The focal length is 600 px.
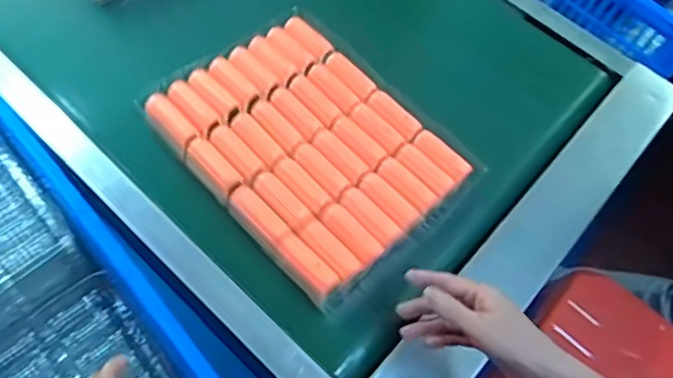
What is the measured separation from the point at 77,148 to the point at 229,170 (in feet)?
0.620

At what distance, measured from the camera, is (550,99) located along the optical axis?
0.969m

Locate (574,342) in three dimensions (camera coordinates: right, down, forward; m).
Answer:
(0.335, 0.215, 0.879)

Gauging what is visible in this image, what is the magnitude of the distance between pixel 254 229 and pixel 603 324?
54.5 centimetres

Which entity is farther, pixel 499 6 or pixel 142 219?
pixel 499 6

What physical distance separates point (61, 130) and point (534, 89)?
71.2cm

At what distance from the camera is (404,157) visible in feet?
2.428

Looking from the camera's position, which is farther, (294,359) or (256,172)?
(256,172)

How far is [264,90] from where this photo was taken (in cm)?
75.5

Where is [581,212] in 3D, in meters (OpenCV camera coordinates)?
(0.462, 0.044, 1.165)

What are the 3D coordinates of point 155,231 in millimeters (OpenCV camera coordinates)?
(-205, 48, 676)

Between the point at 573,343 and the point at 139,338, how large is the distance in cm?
58.9

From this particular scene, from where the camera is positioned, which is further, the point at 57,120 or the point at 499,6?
the point at 499,6

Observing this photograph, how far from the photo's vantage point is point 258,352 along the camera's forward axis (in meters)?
0.628

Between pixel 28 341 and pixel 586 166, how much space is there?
3.058ft

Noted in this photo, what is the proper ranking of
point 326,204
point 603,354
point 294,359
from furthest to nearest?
1. point 603,354
2. point 326,204
3. point 294,359

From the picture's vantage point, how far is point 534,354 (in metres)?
0.514

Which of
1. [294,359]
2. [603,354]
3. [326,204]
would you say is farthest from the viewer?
[603,354]

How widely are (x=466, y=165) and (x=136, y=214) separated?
394mm

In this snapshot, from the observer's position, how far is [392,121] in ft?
2.498

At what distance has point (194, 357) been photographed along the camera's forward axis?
0.612 metres

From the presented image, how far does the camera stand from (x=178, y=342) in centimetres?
61.2

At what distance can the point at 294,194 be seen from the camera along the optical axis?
69.3 centimetres
